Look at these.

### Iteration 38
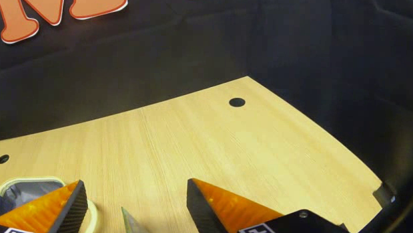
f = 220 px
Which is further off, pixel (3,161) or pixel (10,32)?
I'd go with pixel (3,161).
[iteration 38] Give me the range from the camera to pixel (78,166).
Maybe 0.496 m.

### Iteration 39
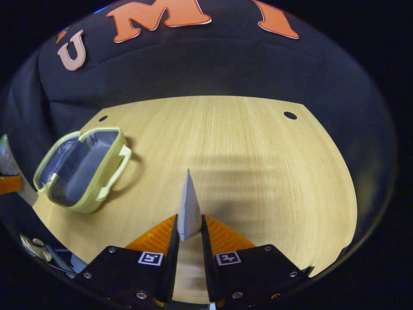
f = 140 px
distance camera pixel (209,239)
Its depth is about 0.094 m.
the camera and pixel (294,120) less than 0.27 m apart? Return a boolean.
False
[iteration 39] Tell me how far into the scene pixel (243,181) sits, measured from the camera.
Depth: 0.289 m.

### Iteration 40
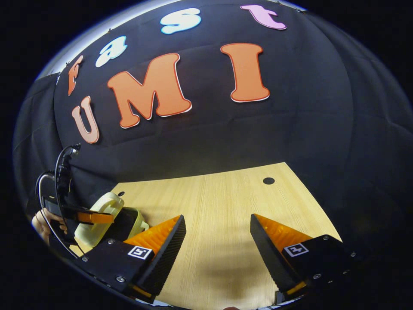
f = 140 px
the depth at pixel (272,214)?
Somewhere near 0.390 m.
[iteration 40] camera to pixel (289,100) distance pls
I'd say 0.472 m.
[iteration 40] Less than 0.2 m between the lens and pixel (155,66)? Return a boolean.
False
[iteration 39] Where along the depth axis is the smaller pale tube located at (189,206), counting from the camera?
Depth: 0.113 m.
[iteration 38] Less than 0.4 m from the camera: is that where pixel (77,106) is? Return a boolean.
False
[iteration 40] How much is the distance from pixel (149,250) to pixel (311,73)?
Just about 0.771 m.
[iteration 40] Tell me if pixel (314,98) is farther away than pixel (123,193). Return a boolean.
False
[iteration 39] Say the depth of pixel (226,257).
Roughly 0.063 m from the viewpoint.
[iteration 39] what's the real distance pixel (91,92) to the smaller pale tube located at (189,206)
The distance is about 0.823 m.
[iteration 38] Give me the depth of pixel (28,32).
Around 0.369 m.
